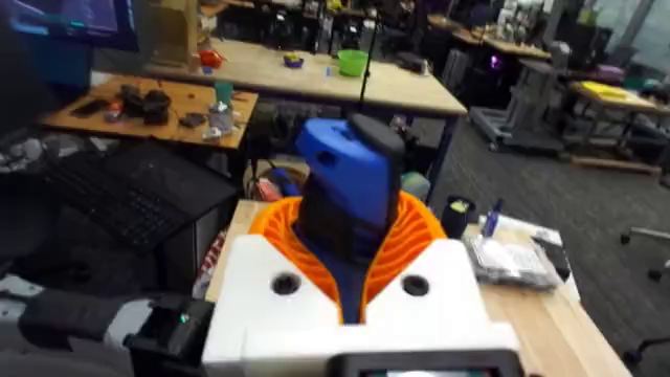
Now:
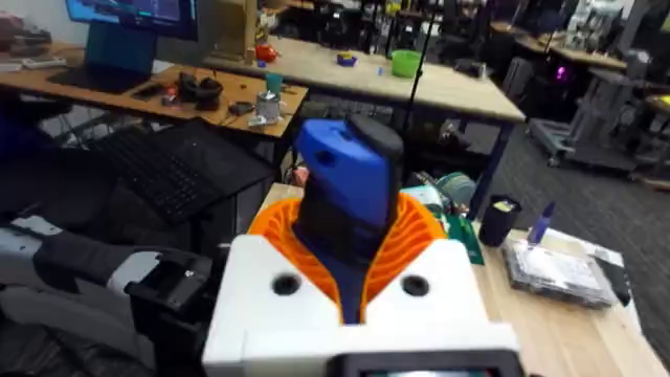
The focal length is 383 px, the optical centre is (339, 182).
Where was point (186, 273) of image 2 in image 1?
[182, 318]
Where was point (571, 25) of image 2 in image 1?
[500, 19]
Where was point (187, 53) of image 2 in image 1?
[124, 61]
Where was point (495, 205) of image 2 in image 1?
[452, 206]
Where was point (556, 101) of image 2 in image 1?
[491, 88]
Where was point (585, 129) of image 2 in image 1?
[519, 115]
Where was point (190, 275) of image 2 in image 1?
[186, 320]
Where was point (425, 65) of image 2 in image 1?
[372, 65]
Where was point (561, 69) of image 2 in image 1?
[494, 59]
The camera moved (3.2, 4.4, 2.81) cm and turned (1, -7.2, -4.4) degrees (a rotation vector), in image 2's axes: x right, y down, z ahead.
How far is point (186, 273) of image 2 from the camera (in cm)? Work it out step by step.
In image 1: (182, 318)
Lens distortion: small
Corrected for the turn = (182, 318) rotated by (-1, 7.2, 4.4) degrees = (225, 309)
Shift in x = 225 - 186 = 39 px
Pixels from centre = 225 - 339 = -114 px
Depth = (focal length * move right - pixels from centre * move ahead) / shift = (383 * 3.2 - (-114) * 2.81) / 39 = (1225.6 - (-320.34)) / 39 = 1545.94 / 39 = 39.6 cm
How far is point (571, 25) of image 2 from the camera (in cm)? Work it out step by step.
In image 1: (500, 19)
Lens distortion: small
Corrected for the turn = (500, 19) rotated by (-1, 7.2, 4.4) degrees = (572, 32)
Shift in y = 32 - 25 = 7 px, too small to triangulate
Estimated depth ~ 441.1 cm
